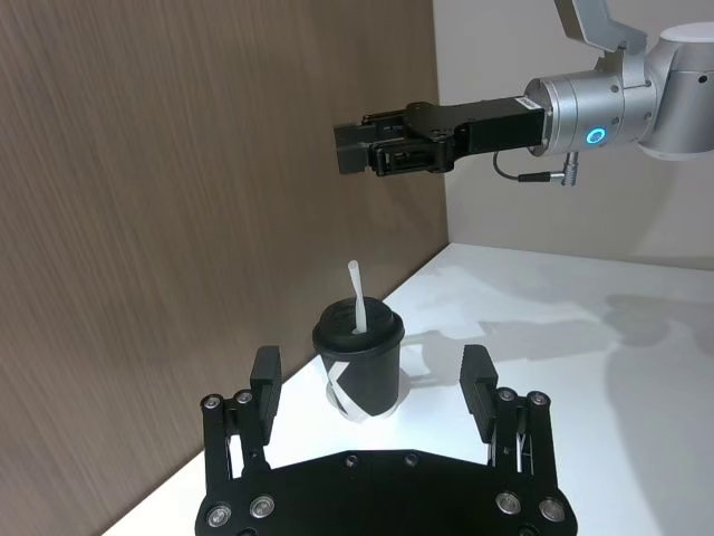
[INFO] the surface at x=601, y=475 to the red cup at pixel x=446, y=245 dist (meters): no red cup visible
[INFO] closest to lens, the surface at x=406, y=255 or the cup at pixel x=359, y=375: cup at pixel x=359, y=375
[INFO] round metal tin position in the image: not in view
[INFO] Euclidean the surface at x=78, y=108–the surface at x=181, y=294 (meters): 0.171
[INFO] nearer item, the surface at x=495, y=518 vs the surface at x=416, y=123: surface at x=495, y=518
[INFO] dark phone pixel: dark phone not found
